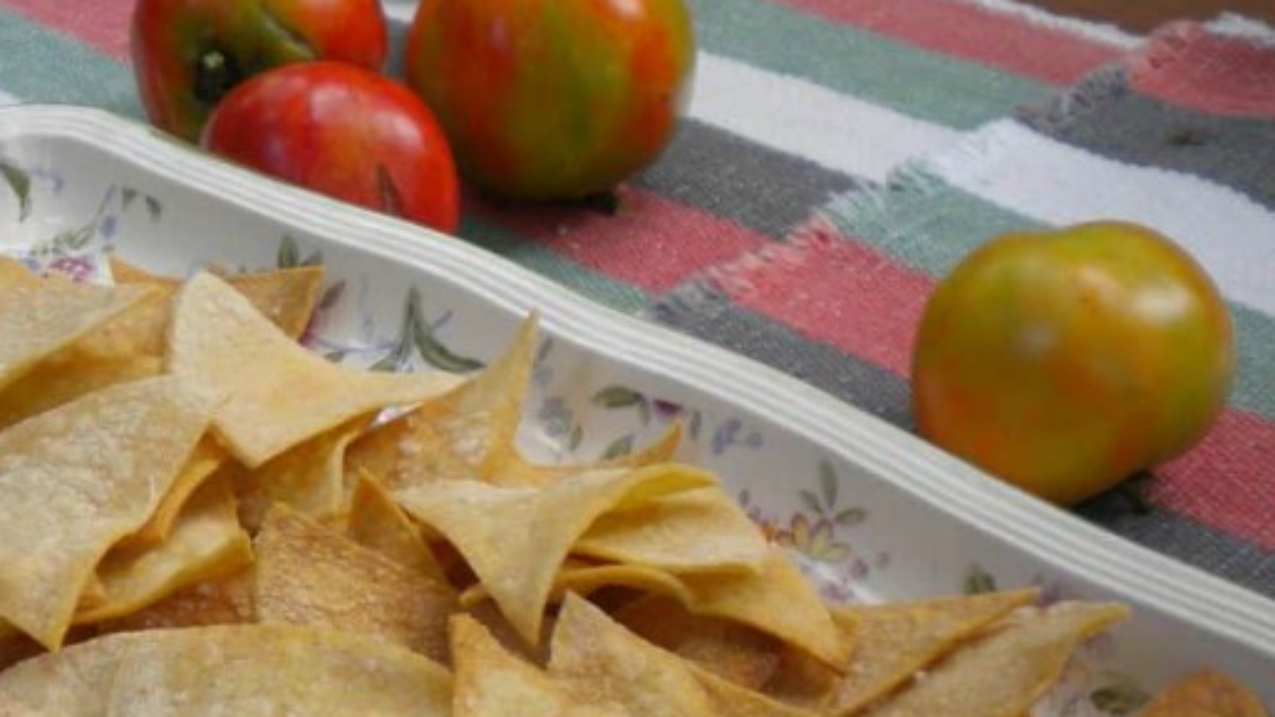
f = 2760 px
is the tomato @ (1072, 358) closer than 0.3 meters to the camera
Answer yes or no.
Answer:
No
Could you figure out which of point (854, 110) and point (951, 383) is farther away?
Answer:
Point (854, 110)
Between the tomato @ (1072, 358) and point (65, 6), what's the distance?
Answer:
0.305 meters
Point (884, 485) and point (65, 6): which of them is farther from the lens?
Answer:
Point (65, 6)
